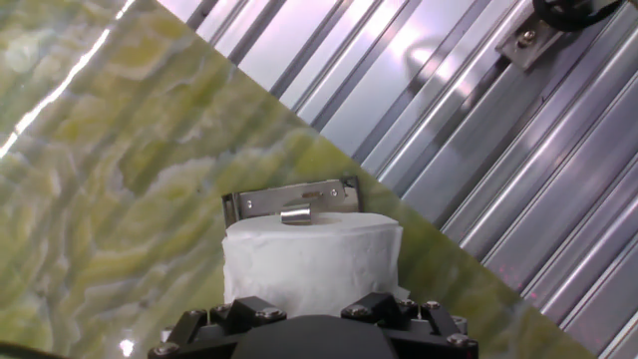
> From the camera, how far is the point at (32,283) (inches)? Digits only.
13.7
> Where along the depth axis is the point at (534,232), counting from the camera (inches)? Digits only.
13.3
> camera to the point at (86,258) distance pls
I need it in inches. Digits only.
13.6
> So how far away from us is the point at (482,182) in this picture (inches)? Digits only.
13.3
